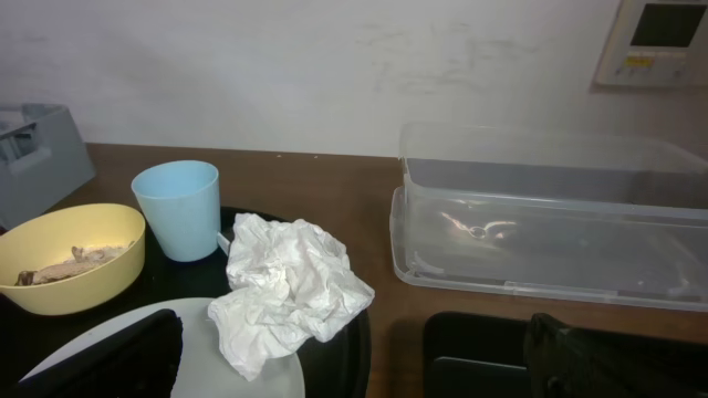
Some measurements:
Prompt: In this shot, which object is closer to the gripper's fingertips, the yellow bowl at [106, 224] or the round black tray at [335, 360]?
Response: the round black tray

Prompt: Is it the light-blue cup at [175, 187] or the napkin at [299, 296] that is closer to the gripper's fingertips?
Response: the napkin

